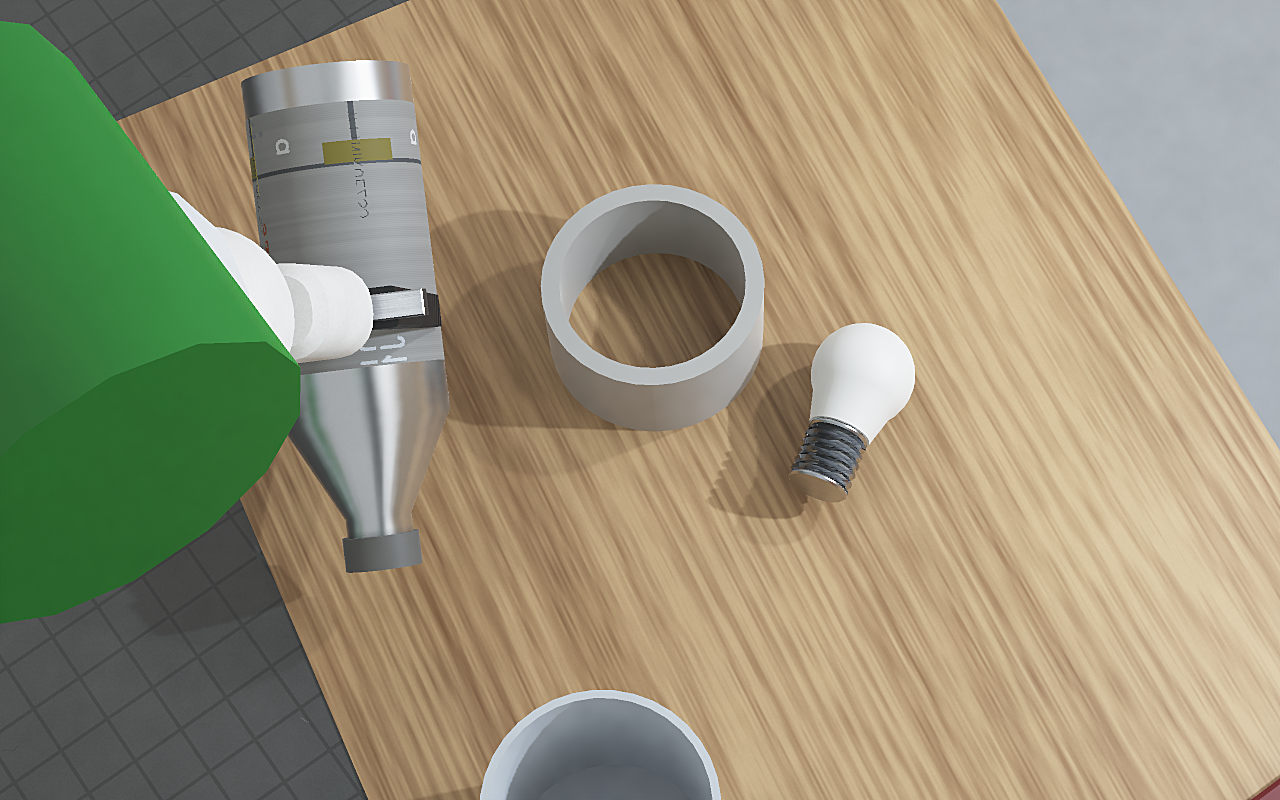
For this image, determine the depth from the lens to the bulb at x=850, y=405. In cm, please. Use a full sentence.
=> The image puts the bulb at x=850, y=405 at a depth of 94.5 centimetres.
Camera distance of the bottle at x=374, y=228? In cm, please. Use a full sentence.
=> The range from the camera to the bottle at x=374, y=228 is 89.0 centimetres.
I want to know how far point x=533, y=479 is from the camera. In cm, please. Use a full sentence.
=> The image puts point x=533, y=479 at a depth of 97.6 centimetres.
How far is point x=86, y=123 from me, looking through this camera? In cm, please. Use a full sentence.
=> The image puts point x=86, y=123 at a depth of 61.6 centimetres.
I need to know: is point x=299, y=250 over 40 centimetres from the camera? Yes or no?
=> yes
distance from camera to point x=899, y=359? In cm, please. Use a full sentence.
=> Point x=899, y=359 is at a depth of 95.0 centimetres.
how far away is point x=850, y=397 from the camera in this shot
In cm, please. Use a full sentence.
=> Point x=850, y=397 is at a depth of 94.5 centimetres.
